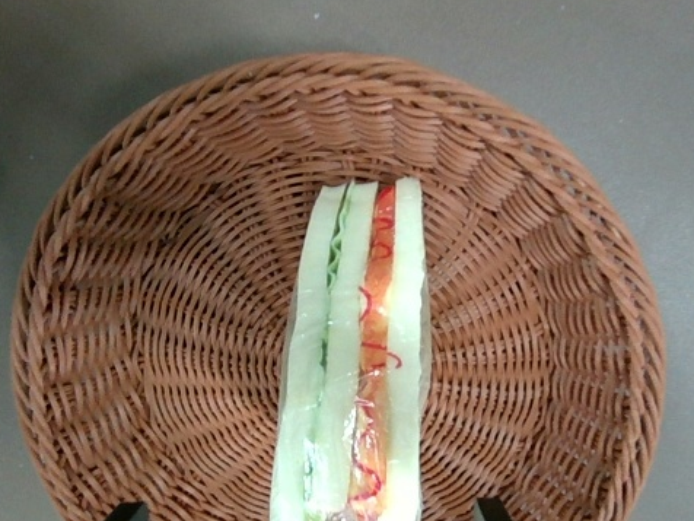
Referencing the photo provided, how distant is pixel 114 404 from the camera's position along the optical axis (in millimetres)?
284

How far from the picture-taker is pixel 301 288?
211mm

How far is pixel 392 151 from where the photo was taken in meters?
0.26

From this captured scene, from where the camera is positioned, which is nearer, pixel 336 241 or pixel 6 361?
pixel 336 241

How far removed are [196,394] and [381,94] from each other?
17.3 cm

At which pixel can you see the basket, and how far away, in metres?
(139, 305), 0.284 metres

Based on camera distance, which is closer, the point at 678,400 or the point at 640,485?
the point at 640,485

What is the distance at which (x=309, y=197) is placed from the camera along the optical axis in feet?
0.88

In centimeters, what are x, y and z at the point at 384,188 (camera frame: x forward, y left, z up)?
(23.2, -1.6, 2.9)

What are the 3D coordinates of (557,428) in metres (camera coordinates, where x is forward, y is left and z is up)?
(0.269, -0.104, -0.083)

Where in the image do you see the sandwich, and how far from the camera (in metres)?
(355, 378), 0.190 metres

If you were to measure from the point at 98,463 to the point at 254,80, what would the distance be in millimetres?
192

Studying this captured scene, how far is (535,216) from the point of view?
0.24 metres

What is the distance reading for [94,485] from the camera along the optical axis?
0.890 ft

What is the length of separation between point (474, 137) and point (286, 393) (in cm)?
12.4

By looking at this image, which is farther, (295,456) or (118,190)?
(118,190)

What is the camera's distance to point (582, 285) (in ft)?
0.79

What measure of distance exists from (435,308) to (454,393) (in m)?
0.04

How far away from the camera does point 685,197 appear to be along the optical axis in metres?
0.26
